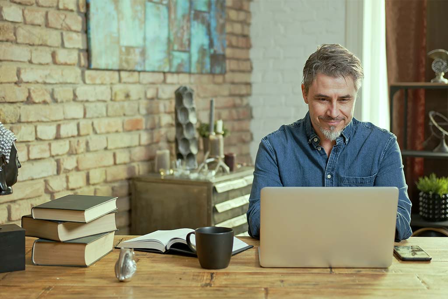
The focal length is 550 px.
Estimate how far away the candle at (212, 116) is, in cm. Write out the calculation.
Edge pixels: (212, 98), (211, 134)
Actual size ≈ 21.8 cm
Apparent size = √((212 - 211)² + (134 - 98)²) = 36 px
Depth = focal length · actual size / apparent size = 550 · 21.8 / 36 = 333.1 cm
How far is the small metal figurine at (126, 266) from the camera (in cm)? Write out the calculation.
Edge pixels: (125, 248), (125, 281)
Actual size ≈ 8.1 cm
Apparent size = 281 - 248 = 33 px
Depth = focal length · actual size / apparent size = 550 · 8.1 / 33 = 135.0 cm
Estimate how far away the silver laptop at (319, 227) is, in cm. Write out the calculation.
Edge pixels: (260, 227), (395, 227)
Actual size ≈ 33.1 cm
Apparent size = 395 - 260 = 135 px
Depth = focal length · actual size / apparent size = 550 · 33.1 / 135 = 134.9 cm
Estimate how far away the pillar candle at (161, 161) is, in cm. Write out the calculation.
Edge pixels: (159, 149), (159, 172)
Actual size ≈ 12.6 cm
Apparent size = 172 - 149 = 23 px
Depth = focal length · actual size / apparent size = 550 · 12.6 / 23 = 301.3 cm
